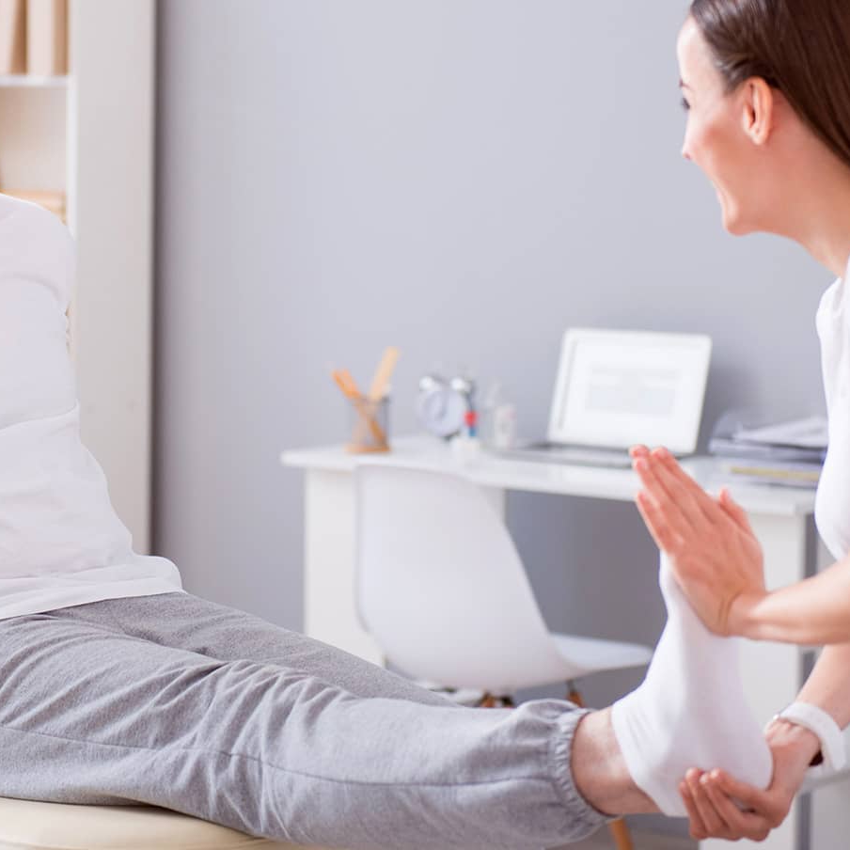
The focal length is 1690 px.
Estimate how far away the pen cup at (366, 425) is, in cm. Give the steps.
Edge pixels: (363, 396), (363, 453)
True size ~ 10.9 cm
Size in the image = 453 - 396 = 57 px
Depth = focal length * true size / size in the image = 1690 * 10.9 / 57 = 323.2 cm
